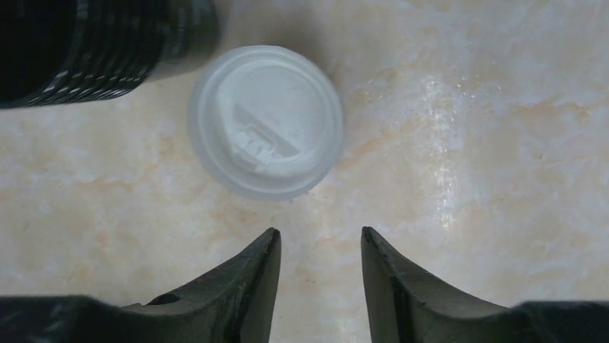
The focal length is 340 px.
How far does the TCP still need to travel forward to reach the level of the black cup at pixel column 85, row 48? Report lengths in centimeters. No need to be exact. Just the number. 3
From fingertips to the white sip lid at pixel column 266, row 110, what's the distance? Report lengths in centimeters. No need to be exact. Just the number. 10
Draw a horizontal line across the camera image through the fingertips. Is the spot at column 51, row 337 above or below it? below
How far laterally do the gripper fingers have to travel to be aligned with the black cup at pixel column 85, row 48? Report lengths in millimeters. left by 77
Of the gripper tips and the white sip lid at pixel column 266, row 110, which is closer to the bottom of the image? the gripper tips
